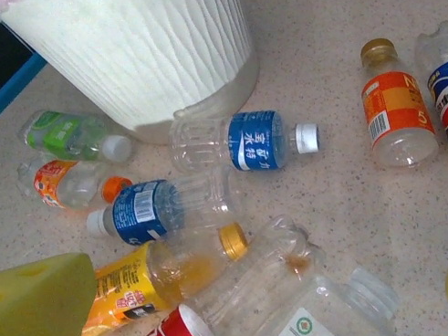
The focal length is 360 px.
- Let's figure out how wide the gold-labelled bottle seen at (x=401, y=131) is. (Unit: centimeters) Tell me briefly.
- Looks like 5.5 centimetres.
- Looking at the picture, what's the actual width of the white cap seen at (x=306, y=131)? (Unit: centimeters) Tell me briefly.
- roughly 2.3 centimetres
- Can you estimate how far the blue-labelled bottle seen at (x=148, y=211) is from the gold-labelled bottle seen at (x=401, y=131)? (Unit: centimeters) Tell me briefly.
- The distance is about 24.3 centimetres.
